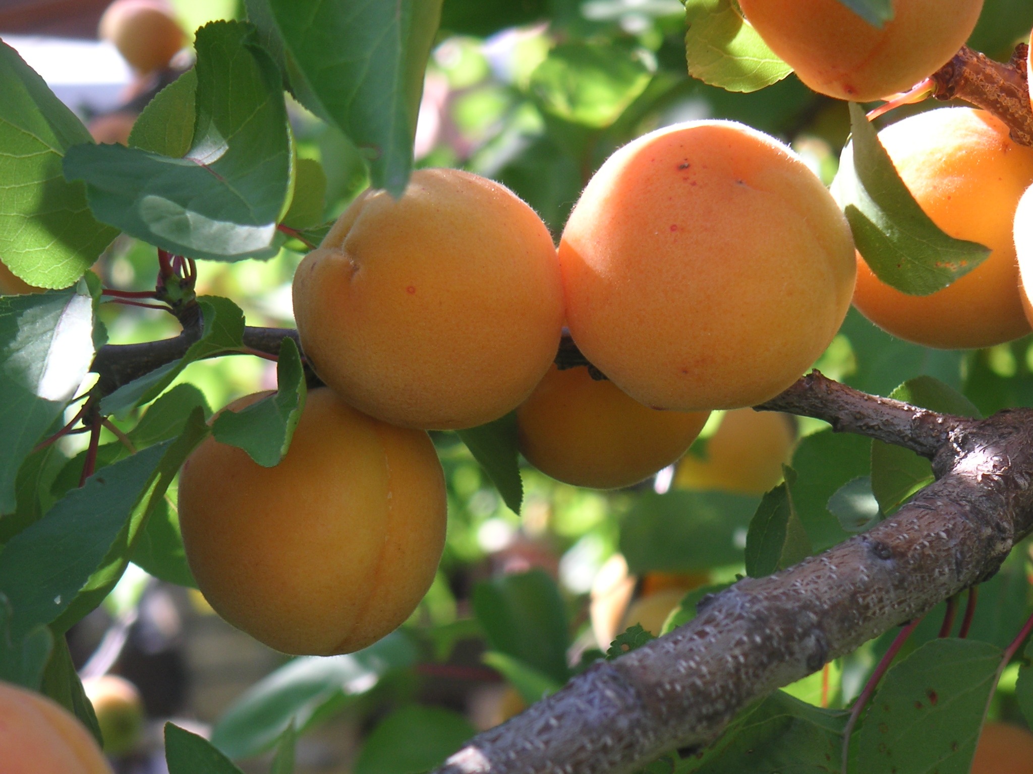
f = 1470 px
Question: Give your best guess for how wide the apricot near (705, 267) is. Give it in cm. Don't use digits.
Answer: Five centimetres.

Question: what depth is the apricot near (705, 267) at
Give it in cm. Don't use digits.
Answer: Twenty-four centimetres.

